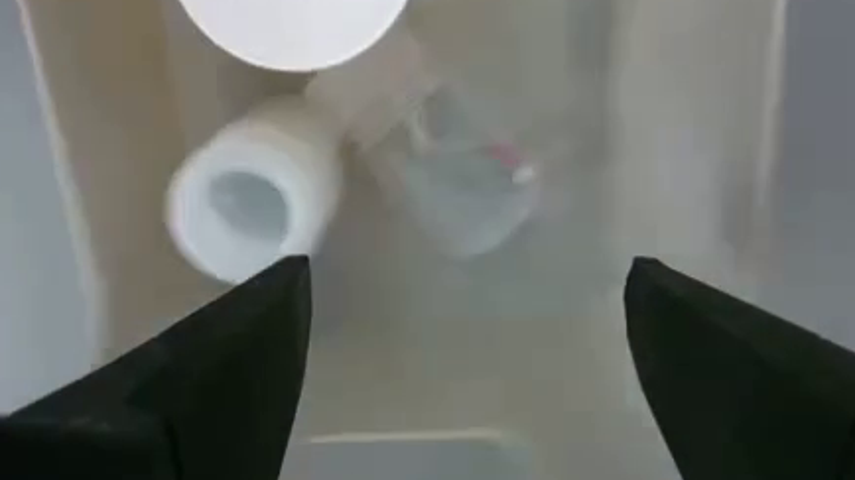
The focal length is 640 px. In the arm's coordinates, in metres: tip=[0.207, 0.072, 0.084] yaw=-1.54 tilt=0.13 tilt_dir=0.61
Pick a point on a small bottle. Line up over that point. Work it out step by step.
Small bottle: at (456, 176)
Where the gripper would land: (466, 165)
Gap right in the image ≈ -0.003 m
Gap up in the image ≈ -0.003 m
Image right, in the arm's axes = (cos(yaw), sin(yaw)) = (cos(-1.54), sin(-1.54)) = (0.031, -1.000)
Image up, in the arm's axes = (-sin(yaw), cos(yaw)) = (1.000, 0.031)
Move = gap right · image right + gap up · image up = -0.003 · (0.031, -1.000) + (-0.003) · (1.000, 0.031) = (-0.003, 0.003) m
Goal = tip + move = (0.207, 0.072) + (-0.003, 0.003) = (0.204, 0.075) m
Length of the move = √((-0.003)² + 0.003²) = 0.004 m
Lined up before moving (within 0.02 m)? 0.004 < 0.02, so yes
